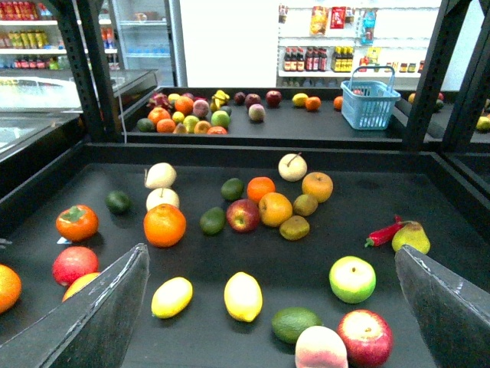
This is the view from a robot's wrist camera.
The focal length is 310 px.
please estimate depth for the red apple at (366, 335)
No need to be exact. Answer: 46 centimeters.
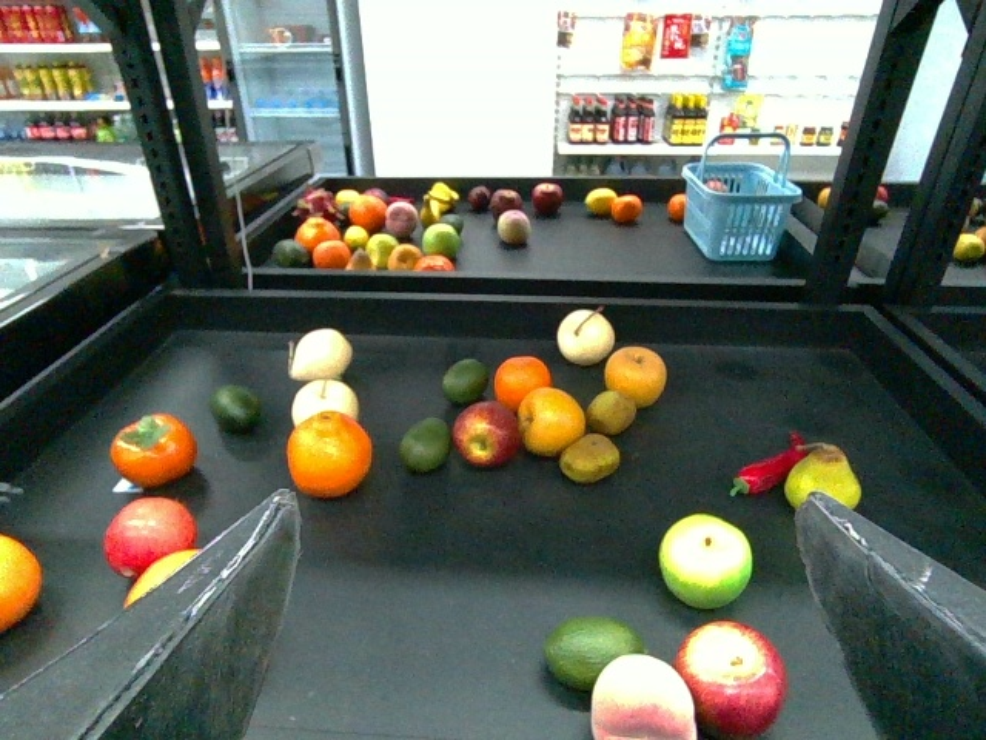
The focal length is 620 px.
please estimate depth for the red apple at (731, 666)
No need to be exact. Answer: 46 centimeters.
